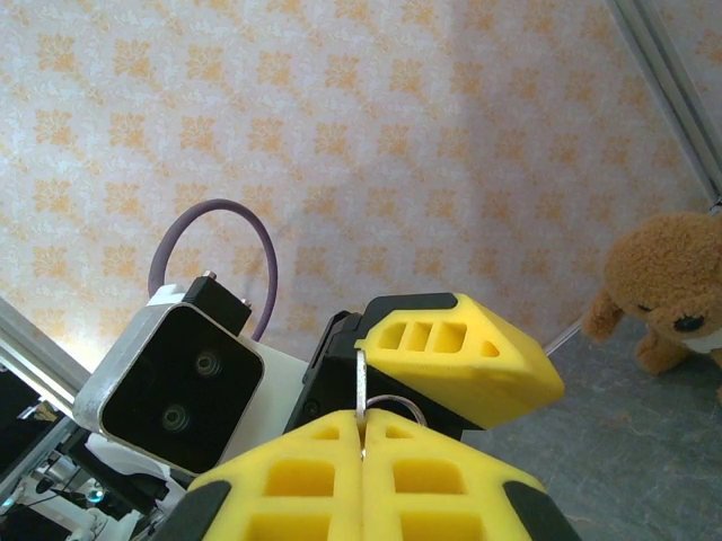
Estimate the camera's range to pixel <327, 372>. Use centimeters. 16.5
What's the range from the camera to pixel <674, 428>? Use centimeters. 47.6
Which is more close to camera, pixel <33, 494> or pixel <635, 321>? pixel <635, 321>
Please report the distance between the lens and pixel <243, 180>. Use centimeters. 64.7
Where along the depth axis is pixel <80, 516>, counting from the camera? Use centimeters. 112.3
Compute the depth of pixel <612, 487> in camera coordinates. Use centimeters. 47.1
